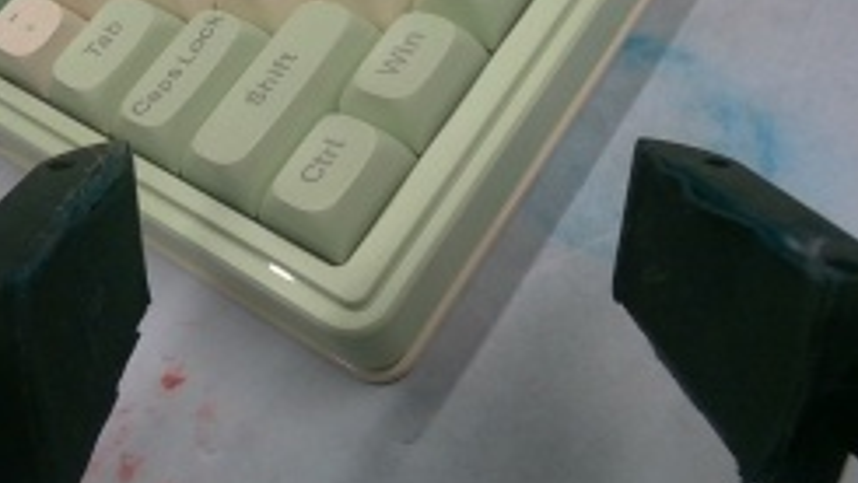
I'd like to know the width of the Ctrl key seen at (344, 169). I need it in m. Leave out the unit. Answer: 0.017
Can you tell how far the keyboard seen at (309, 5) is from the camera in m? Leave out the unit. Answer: 0.139
